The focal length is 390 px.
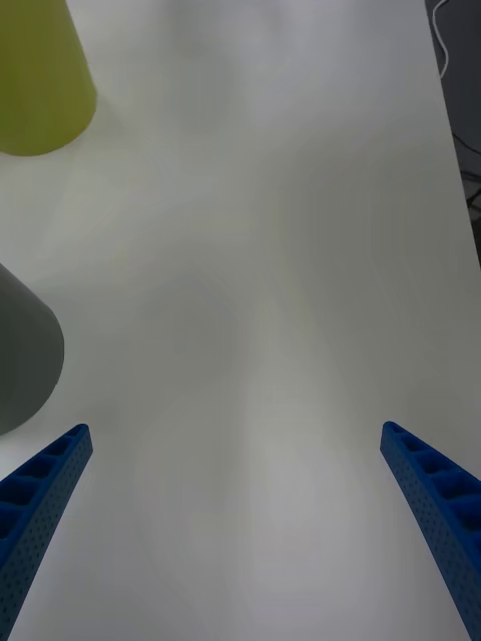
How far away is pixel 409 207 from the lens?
443 mm

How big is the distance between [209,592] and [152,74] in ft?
1.948

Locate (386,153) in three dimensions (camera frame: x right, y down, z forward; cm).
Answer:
(17.6, -20.1, 46.6)

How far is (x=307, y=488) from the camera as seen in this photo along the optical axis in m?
0.357

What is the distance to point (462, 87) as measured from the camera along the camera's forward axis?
4.699 ft

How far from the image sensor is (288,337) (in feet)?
1.316

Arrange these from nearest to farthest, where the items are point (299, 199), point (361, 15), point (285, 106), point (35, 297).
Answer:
point (35, 297), point (299, 199), point (285, 106), point (361, 15)

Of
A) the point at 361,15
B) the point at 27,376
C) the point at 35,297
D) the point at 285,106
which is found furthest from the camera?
the point at 361,15

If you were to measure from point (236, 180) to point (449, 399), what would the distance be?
327mm

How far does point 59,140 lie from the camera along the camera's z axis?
47.5 centimetres

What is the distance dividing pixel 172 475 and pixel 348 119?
1.490 feet

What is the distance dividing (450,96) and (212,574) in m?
1.703

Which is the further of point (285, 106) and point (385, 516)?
point (285, 106)

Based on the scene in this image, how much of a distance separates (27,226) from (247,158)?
0.269 m

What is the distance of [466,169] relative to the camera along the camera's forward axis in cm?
133.0

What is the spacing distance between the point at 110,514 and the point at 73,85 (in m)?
0.457

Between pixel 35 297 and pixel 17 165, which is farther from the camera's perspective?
pixel 17 165

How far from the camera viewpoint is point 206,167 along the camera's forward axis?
467 mm

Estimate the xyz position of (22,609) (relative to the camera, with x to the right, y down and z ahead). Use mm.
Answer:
(-185, 246, 334)

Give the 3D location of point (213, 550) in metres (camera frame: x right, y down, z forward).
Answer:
(-0.022, 0.201, 0.344)

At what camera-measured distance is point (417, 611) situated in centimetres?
32.5

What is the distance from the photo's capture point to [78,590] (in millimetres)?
338

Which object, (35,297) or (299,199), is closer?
(35,297)
